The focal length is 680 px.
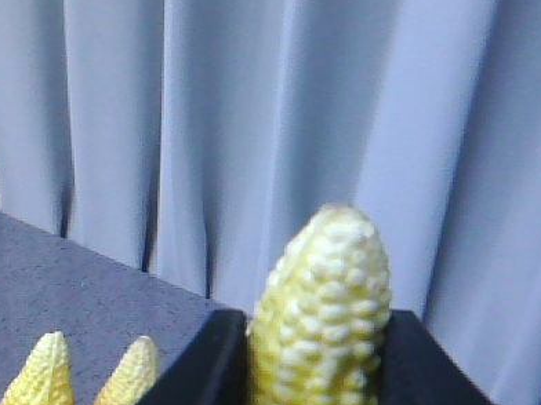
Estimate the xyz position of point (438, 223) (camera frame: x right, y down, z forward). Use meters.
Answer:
(0.147, 0.019, 0.591)

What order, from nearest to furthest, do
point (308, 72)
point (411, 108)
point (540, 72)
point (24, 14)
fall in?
point (540, 72) < point (411, 108) < point (308, 72) < point (24, 14)

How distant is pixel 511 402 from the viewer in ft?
2.080

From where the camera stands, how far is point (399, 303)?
0.645 meters

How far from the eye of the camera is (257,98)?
66.0 cm

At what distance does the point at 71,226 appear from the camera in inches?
35.12

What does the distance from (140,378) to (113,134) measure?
16.51 inches

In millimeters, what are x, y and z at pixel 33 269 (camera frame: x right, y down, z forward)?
(-277, 79, 828)

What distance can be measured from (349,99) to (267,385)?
524 mm

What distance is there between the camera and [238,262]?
76.6cm

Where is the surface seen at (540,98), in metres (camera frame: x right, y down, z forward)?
(0.216, -0.083, 0.535)

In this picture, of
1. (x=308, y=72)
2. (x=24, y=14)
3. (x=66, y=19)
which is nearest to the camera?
(x=308, y=72)

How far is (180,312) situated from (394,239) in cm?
27.7

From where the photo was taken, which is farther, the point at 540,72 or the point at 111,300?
the point at 111,300

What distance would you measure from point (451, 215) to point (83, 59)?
0.411 meters

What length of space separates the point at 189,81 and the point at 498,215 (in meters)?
0.320

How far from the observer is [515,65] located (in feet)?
1.741

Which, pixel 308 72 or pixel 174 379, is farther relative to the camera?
pixel 308 72

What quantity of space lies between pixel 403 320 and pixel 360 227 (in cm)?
1.8

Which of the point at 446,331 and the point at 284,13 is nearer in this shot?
the point at 284,13

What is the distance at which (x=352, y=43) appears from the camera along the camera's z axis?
0.590m

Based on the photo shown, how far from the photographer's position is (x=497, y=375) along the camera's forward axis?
63.6cm

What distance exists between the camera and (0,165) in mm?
890
